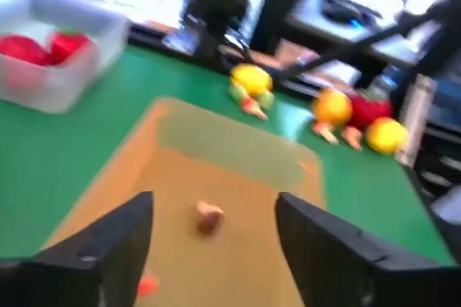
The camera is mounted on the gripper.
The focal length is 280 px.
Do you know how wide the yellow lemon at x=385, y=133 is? 5.6 centimeters
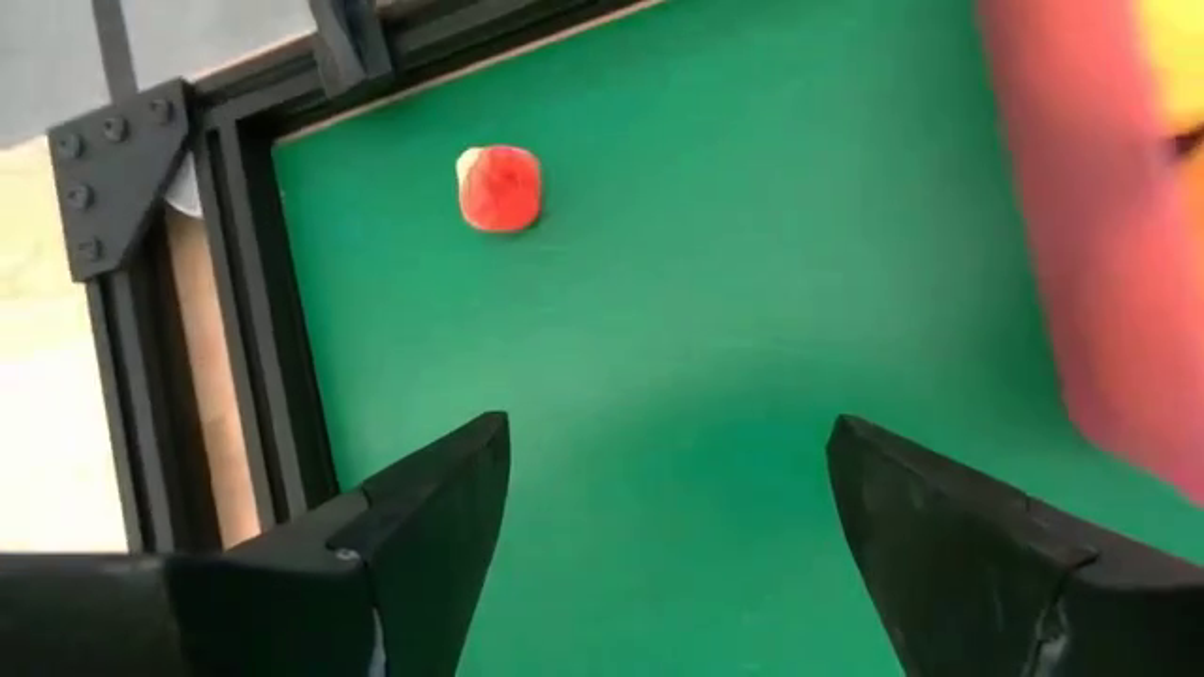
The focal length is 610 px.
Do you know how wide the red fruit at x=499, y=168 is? 2.6 centimeters
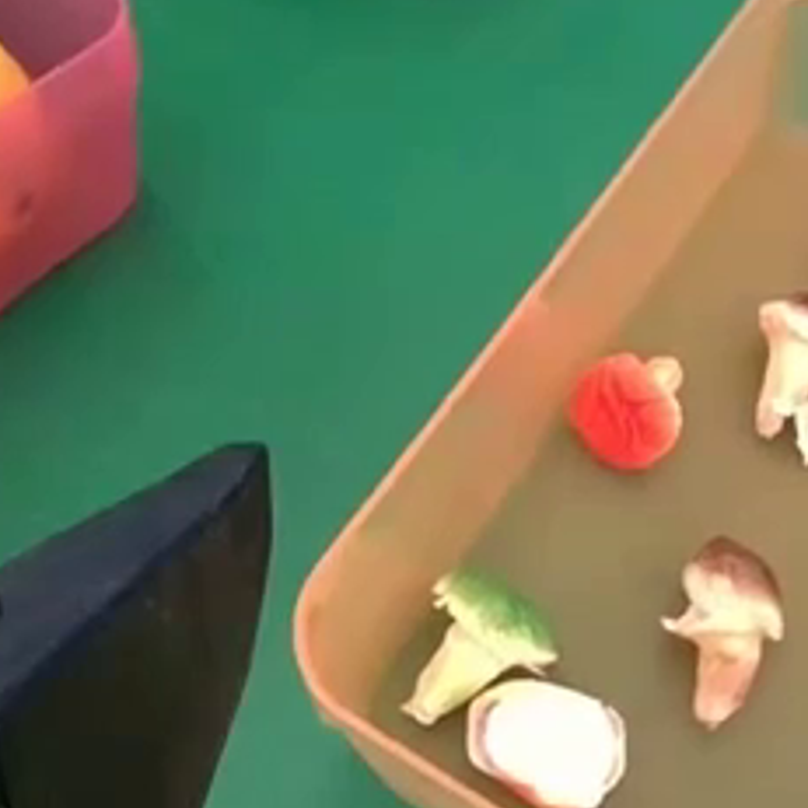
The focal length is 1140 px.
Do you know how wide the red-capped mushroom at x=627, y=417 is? 2.7 centimeters
